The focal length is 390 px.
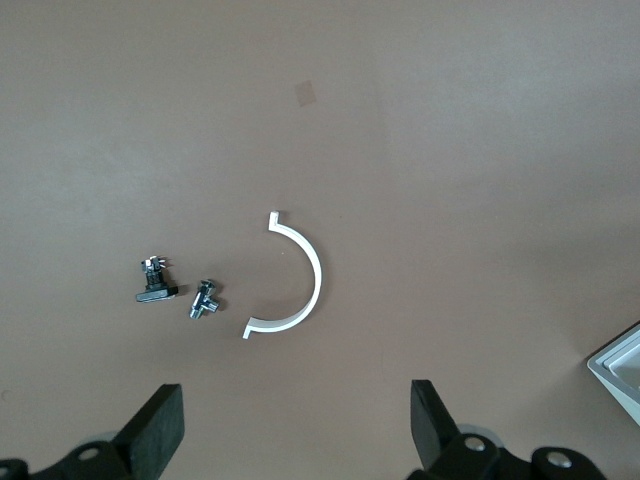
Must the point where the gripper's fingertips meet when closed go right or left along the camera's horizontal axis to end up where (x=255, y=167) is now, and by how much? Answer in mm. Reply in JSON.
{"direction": "left", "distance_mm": 85}

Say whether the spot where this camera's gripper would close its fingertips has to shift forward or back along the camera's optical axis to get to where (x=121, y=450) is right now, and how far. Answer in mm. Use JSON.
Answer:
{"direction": "back", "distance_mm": 52}

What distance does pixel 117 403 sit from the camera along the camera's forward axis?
0.632 metres

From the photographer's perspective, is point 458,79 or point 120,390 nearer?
point 458,79

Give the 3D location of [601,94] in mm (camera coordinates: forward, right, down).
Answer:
(503, 365, -196)

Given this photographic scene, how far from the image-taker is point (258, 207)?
0.559 m

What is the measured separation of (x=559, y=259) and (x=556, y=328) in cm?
10.4

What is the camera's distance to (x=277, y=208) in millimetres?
558

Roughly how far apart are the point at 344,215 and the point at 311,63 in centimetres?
21.0

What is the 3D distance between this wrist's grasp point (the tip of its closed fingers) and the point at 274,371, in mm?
464

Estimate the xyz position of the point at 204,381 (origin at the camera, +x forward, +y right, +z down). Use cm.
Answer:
(61.5, -18.9, 21.9)

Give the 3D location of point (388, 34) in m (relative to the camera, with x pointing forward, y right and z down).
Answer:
(0.506, 0.086, -0.276)

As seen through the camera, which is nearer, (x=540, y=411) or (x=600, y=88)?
(x=600, y=88)

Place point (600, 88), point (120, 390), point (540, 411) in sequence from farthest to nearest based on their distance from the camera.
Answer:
1. point (120, 390)
2. point (540, 411)
3. point (600, 88)

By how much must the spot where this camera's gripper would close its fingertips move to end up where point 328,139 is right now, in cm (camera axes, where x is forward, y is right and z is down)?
(37.1, 1.8, -20.7)

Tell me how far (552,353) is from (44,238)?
2.577 feet

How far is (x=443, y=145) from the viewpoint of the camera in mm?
527

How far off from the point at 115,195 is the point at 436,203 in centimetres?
46.7

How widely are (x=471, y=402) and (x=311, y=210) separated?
1.253ft

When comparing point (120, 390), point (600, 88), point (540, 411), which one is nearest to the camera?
point (600, 88)

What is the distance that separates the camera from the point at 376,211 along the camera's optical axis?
0.549 metres

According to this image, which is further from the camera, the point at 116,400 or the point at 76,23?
the point at 116,400

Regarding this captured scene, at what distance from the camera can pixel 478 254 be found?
0.550 m

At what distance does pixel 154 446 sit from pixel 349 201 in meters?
0.452

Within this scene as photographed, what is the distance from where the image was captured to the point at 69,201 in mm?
575

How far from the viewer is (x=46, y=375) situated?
63.1 centimetres

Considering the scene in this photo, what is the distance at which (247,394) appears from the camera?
614mm
